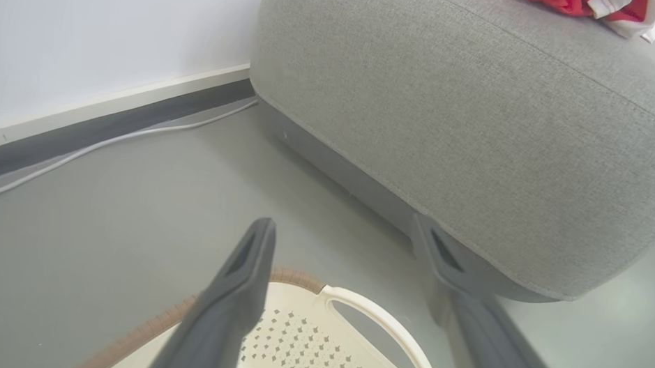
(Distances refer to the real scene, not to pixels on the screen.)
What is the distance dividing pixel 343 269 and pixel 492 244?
0.206 metres

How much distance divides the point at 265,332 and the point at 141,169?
346 mm

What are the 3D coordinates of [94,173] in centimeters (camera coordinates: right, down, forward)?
(-33.5, -1.5, 50.4)

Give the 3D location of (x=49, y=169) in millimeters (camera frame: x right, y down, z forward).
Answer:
(-388, -21, 487)

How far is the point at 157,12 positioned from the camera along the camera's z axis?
0.505 m

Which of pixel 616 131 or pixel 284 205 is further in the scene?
pixel 284 205

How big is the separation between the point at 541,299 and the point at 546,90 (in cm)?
25.7

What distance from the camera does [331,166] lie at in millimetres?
529

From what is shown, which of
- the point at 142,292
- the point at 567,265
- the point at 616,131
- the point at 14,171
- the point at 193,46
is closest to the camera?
the point at 616,131

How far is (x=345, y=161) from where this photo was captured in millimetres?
493

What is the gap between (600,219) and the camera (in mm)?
308

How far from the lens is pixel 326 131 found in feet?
1.589

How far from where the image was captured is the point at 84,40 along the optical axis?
0.456 meters

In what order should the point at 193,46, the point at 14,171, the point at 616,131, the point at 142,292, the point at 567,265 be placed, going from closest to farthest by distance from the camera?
the point at 616,131 < the point at 567,265 < the point at 142,292 < the point at 14,171 < the point at 193,46

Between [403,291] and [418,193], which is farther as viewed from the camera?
[403,291]

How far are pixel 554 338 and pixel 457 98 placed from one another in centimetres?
41.9

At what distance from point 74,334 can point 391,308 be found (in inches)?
14.50

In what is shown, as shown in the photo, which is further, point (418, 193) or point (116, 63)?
point (116, 63)

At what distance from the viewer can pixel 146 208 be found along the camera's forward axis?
1.585 ft

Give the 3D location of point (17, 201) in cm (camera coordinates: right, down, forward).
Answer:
(-39.4, 2.3, 43.9)

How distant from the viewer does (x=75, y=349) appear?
1.115 ft

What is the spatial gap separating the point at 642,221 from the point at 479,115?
0.187m

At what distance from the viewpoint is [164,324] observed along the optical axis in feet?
0.744
